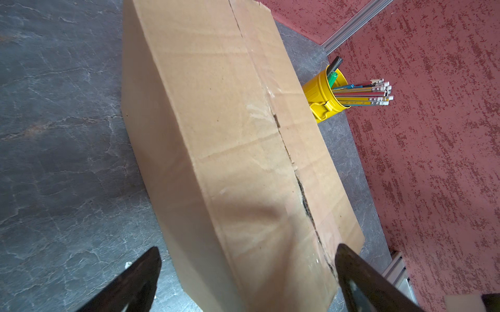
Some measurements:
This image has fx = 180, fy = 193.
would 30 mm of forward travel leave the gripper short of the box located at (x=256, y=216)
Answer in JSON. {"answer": false}
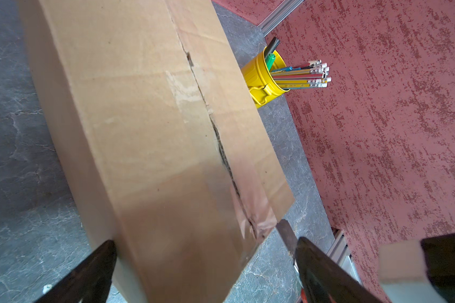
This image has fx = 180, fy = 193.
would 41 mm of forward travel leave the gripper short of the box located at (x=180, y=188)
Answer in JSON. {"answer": false}
